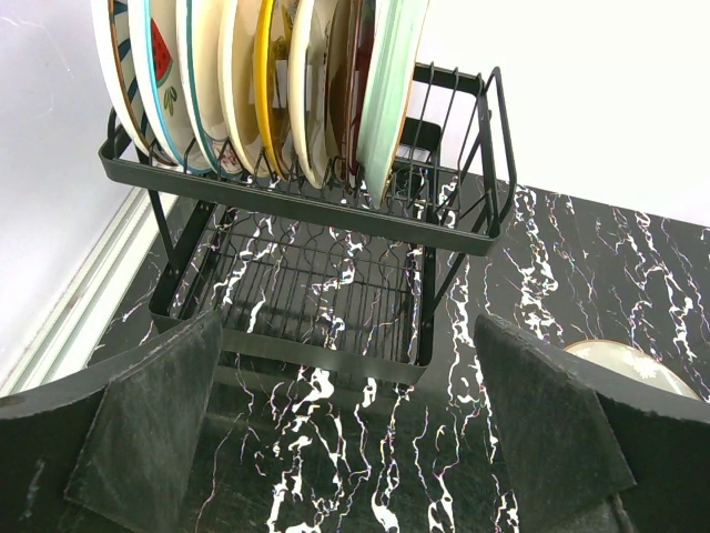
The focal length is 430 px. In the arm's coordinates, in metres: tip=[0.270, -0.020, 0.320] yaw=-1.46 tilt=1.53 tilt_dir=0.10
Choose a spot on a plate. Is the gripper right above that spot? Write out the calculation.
Plate: pixel (401, 24)
Going straight down, the gripper lands at: (296, 500)
Gap right in the picture ~ 0.018 m
Gap up in the picture ~ 0.158 m
Picture right, in the arm's axes = (cos(yaw), sin(yaw)) = (cos(-1.46), sin(-1.46)) = (0.111, -0.994)
Picture up, in the arm's axes = (-sin(yaw), cos(yaw)) = (0.994, 0.111)
Move = gap right * picture right + gap up * picture up = 0.018 * (0.111, -0.994) + 0.158 * (0.994, 0.111) = (0.159, 0.000) m
New position = tip + move = (0.270, -0.020) + (0.159, 0.000) = (0.429, -0.020) m
Distance to move = sqrt(0.159**2 + 0.000**2) = 0.159 m
Lined up (within 0.02 m)? 0.159 >= 0.02, so no
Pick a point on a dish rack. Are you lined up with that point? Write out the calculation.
Dish rack: pixel (322, 280)
Going straight down, the gripper lands at: (296, 500)
Gap right in the picture ~ 0.011 m
Gap up in the picture ~ 0.248 m
Picture right, in the arm's axes = (cos(yaw), sin(yaw)) = (cos(-1.46), sin(-1.46)) = (0.111, -0.994)
Picture up, in the arm's axes = (-sin(yaw), cos(yaw)) = (0.994, 0.111)
Move = gap right * picture right + gap up * picture up = 0.011 * (0.111, -0.994) + 0.248 * (0.994, 0.111) = (0.248, 0.017) m
New position = tip + move = (0.270, -0.020) + (0.248, 0.017) = (0.518, -0.003) m
Distance to move = sqrt(0.248**2 + 0.017**2) = 0.249 m
Lined up (within 0.02 m)? 0.249 >= 0.02, so no
